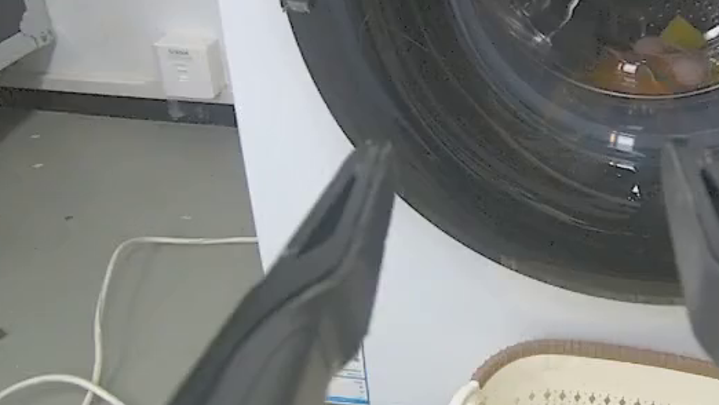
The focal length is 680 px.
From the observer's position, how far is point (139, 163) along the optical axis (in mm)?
1186

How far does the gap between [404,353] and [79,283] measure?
0.496m

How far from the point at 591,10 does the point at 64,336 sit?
2.324 feet

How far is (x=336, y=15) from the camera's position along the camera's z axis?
1.430ft

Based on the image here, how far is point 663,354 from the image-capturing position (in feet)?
1.776

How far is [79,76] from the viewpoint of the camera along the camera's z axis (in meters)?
1.300

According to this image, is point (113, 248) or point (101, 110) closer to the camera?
point (113, 248)

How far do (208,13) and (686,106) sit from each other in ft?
2.854

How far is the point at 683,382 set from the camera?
0.534 metres

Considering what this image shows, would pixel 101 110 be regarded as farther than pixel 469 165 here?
Yes

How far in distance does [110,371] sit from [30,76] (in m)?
0.712

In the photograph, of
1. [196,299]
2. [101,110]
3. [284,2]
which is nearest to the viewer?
[284,2]

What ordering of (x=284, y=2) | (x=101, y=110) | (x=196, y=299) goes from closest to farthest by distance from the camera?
1. (x=284, y=2)
2. (x=196, y=299)
3. (x=101, y=110)

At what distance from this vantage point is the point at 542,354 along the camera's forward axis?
560mm

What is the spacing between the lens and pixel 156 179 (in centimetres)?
113.8

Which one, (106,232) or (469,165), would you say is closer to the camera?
(469,165)

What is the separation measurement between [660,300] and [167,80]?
95.8 centimetres

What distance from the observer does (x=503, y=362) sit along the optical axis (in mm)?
556

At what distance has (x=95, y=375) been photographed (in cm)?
82.0

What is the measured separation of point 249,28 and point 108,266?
0.575m

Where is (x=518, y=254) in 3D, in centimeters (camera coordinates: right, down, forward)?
(11.4, 4.0, 49.0)

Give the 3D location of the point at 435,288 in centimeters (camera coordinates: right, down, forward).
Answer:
(6.4, 7.3, 58.1)

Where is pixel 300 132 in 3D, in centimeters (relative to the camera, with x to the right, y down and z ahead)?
(-4.2, -5.2, 52.8)
